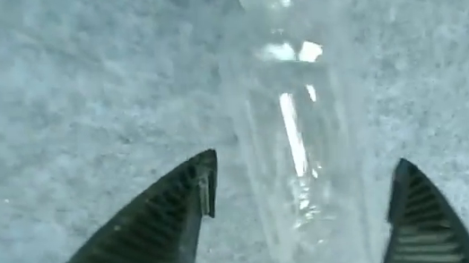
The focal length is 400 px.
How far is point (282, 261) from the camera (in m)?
0.176
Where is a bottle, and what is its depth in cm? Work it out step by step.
Pixel: (284, 96)
Edge pixels: (239, 138), (349, 118)
Size in the image = sqrt((349 - 239)^2 + (138 - 118)^2) = 112 px
Physical size: about 4.2 cm
Depth = focal length * physical size / size in the image = 400 * 4.2 / 112 = 15.0 cm
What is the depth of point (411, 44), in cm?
14.0
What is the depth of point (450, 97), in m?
0.148
